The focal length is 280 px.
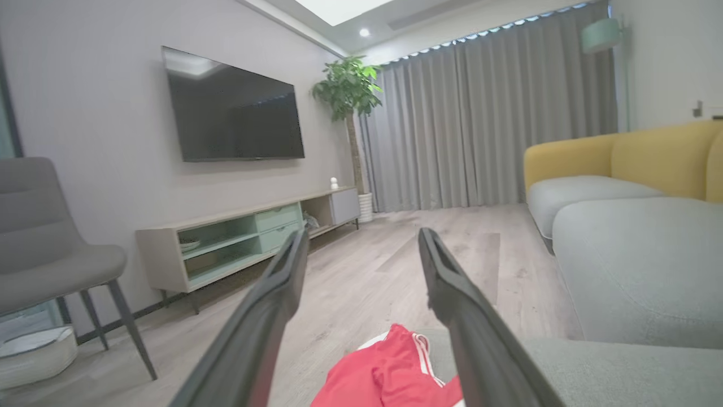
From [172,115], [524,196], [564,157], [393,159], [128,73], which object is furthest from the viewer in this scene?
[393,159]

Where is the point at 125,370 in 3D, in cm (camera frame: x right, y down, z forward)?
(-95.1, 62.2, 106.5)

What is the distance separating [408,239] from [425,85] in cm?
223.6

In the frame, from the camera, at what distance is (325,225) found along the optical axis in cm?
274.6

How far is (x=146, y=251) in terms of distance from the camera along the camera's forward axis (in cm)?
155.9

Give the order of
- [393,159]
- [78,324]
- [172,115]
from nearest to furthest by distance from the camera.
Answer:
[78,324]
[172,115]
[393,159]

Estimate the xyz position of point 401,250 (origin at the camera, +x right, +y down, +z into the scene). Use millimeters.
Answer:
(312, 263, 2162)

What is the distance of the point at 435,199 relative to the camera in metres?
3.733

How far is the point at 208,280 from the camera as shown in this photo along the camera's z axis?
5.152 ft

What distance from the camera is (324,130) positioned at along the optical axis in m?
3.220

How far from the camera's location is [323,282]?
1723mm

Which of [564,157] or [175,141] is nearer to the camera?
[175,141]

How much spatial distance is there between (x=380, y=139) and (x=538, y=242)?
102.62 inches

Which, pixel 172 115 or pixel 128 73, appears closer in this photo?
pixel 128 73

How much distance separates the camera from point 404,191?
3910 mm

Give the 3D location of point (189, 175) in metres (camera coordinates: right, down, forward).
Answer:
(-1.167, -0.279, 1.853)

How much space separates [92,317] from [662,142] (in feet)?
9.855

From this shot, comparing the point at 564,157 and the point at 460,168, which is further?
the point at 460,168

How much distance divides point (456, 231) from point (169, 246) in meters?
2.134

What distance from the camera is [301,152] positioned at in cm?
270.3

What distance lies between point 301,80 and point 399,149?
1578 mm

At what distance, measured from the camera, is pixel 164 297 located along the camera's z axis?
168.4cm

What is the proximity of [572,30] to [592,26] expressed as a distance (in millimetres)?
584
